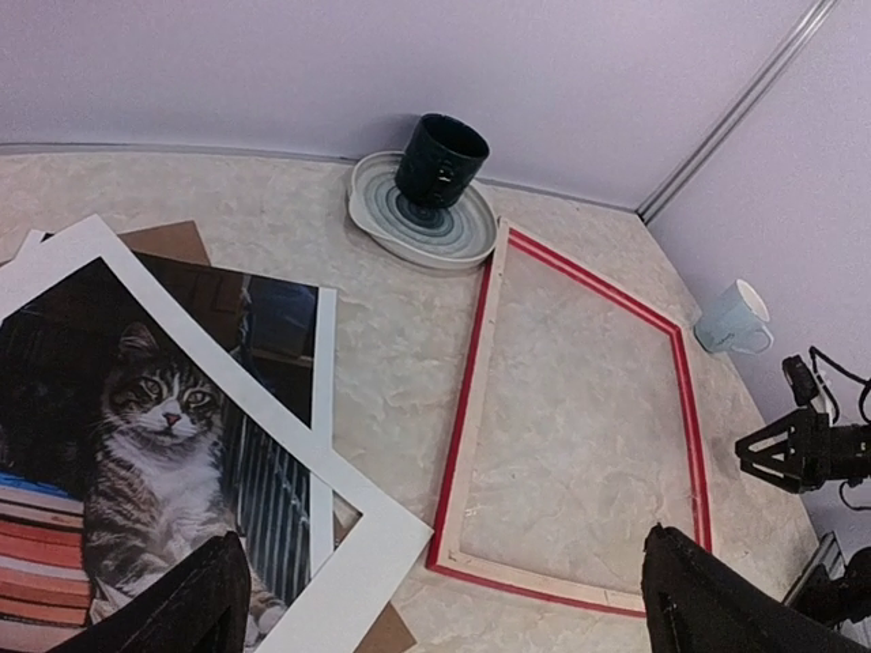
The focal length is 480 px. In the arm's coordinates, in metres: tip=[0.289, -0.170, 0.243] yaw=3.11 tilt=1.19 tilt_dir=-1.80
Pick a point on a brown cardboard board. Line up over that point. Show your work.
Brown cardboard board: pixel (177, 241)
Going straight down, the gripper lands at: (285, 621)
Offset right in the picture ≈ -0.150 m
Offset up in the picture ≈ 0.291 m
Picture right, in the arm's axes = (cos(yaw), sin(yaw)) = (cos(3.11), sin(3.11)) = (-1.000, 0.032)
Picture up, in the arm's axes = (-sin(yaw), cos(yaw)) = (-0.032, -1.000)
Move = offset right * picture right + offset up * picture up = -0.150 * (-1.000, 0.032) + 0.291 * (-0.032, -1.000) = (0.141, -0.296) m
New position = tip + move = (0.289, -0.170) + (0.141, -0.296) = (0.430, -0.466) m
Length of the move = sqrt(0.141^2 + (-0.296)^2) = 0.328 m
Lined up before moving (within 0.02 m)? 0.328 >= 0.02, so no
